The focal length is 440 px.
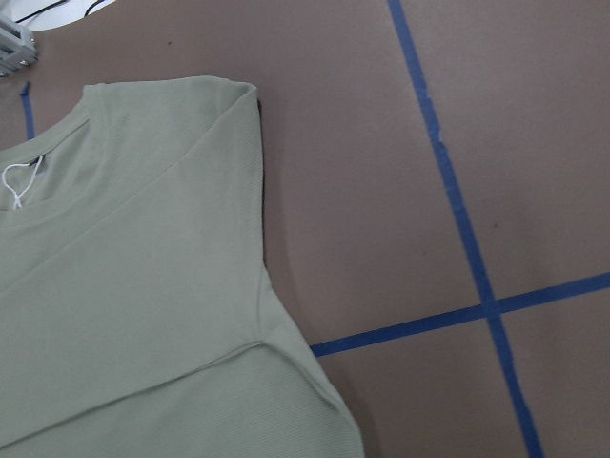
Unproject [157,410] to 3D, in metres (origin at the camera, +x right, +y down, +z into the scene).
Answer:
(-0.129, 0.159, 0.382)

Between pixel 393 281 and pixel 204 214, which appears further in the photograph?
pixel 204 214

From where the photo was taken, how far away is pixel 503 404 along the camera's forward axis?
309 millimetres

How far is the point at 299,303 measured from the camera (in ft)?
1.189

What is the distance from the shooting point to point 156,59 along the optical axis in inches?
17.47

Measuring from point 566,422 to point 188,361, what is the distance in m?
0.289

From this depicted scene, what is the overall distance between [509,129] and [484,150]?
0.024m

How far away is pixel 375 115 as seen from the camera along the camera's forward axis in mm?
368

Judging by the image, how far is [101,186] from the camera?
17.28 inches

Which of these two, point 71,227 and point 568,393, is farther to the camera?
point 71,227

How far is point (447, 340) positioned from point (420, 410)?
0.055 meters

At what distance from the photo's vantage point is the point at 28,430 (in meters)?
0.419

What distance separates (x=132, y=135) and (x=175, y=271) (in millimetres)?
148

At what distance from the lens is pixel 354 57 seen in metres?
0.380

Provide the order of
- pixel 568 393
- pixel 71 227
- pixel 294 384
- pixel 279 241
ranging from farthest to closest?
pixel 71 227 > pixel 279 241 > pixel 294 384 > pixel 568 393

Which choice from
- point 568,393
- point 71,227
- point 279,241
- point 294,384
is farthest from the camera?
point 71,227

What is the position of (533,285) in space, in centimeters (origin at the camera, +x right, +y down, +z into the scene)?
(16.2, 4.2, 31.5)

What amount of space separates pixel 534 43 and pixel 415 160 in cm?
12.6

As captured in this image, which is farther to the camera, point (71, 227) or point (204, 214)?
point (71, 227)

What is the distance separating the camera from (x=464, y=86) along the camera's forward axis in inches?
13.74

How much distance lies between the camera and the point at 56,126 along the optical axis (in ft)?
1.538

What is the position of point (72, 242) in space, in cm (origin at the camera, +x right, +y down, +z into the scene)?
(-23.3, 1.5, 43.9)

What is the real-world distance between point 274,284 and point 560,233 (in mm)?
220
